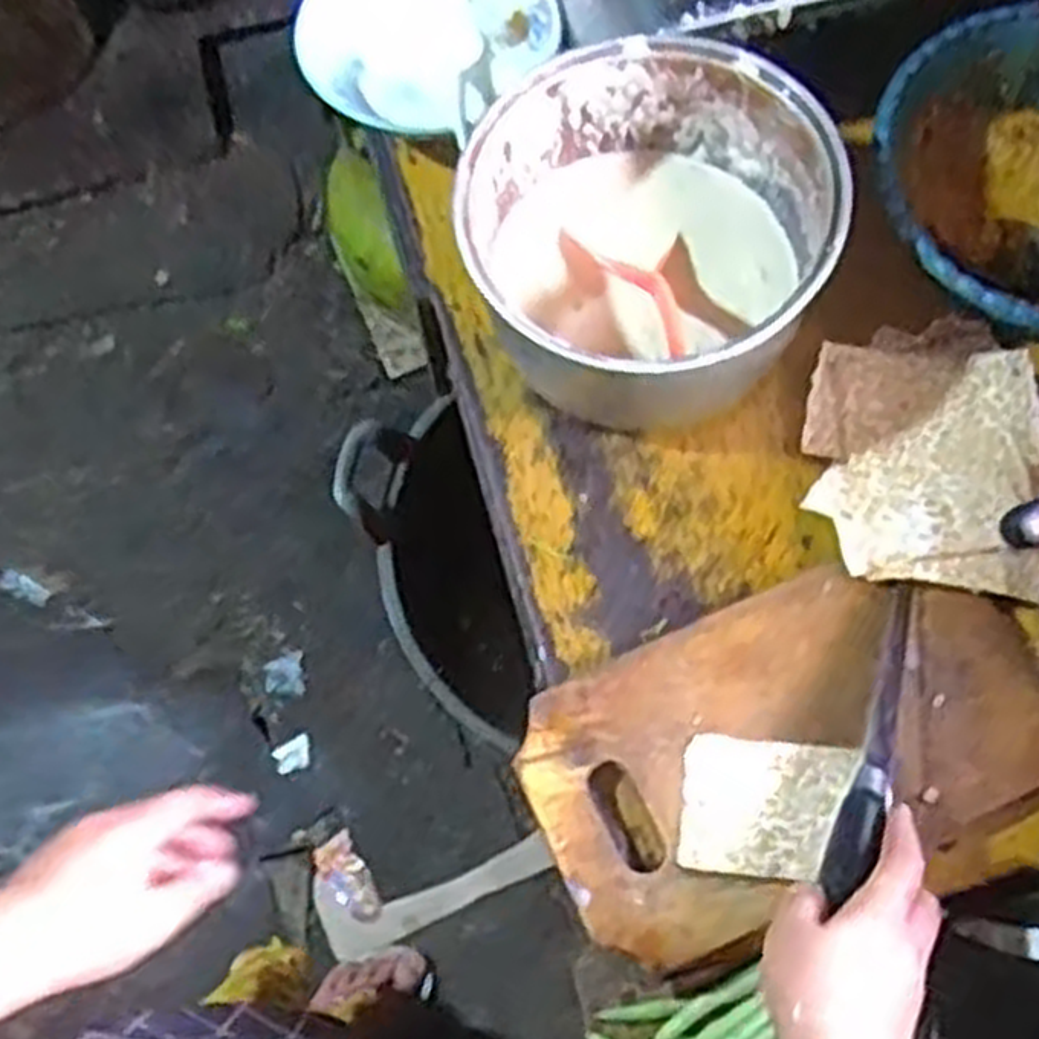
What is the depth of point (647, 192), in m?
0.634
